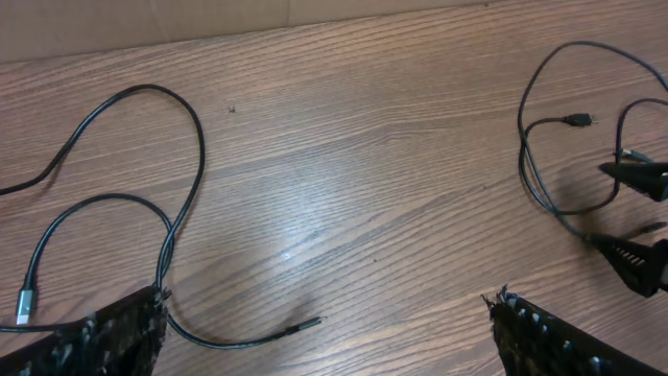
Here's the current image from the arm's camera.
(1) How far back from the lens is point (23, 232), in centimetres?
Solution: about 32.4 cm
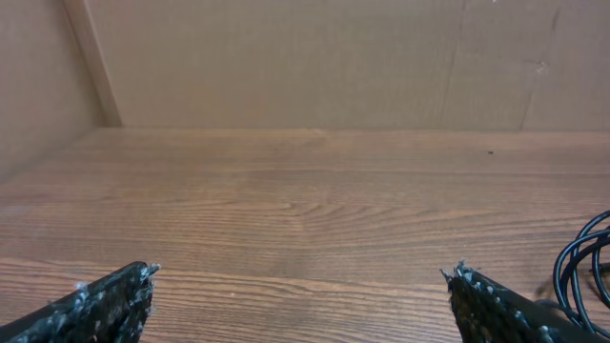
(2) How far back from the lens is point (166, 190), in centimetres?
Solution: about 45.4 cm
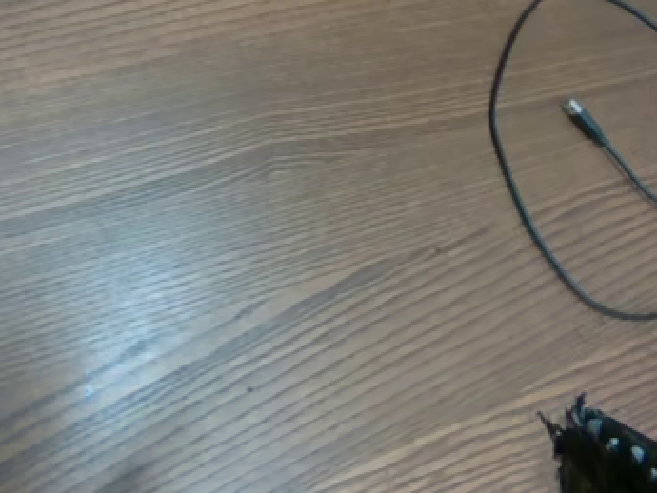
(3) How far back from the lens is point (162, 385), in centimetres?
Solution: about 37.0 cm
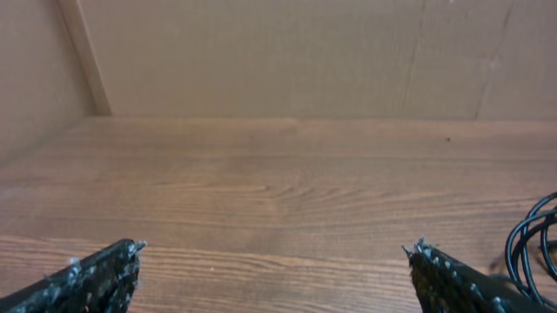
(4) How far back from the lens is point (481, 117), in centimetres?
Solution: about 57.9 cm
